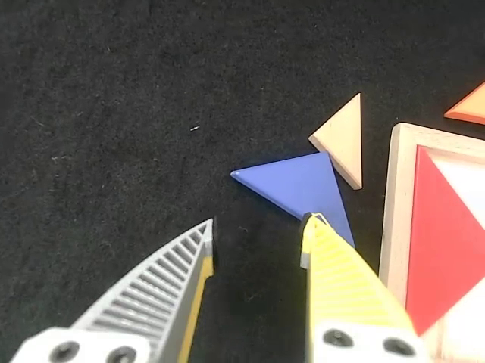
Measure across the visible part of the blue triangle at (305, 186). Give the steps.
True span: about 3.4 cm
Endpoints: (290, 212), (326, 152)
Span in the image = sqrt((326 - 290)^2 + (212 - 152)^2) = 70 px
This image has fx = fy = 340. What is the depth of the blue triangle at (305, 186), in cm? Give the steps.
Distance = focal length * true span / span in the image = 340 * 3.4 / 70 = 16.5 cm
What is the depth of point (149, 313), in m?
0.088
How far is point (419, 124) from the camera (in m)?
0.184
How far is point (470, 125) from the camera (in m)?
0.188
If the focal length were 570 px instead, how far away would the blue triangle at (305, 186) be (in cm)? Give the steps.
Distance = focal length * true span / span in the image = 570 * 3.4 / 70 = 27.7 cm
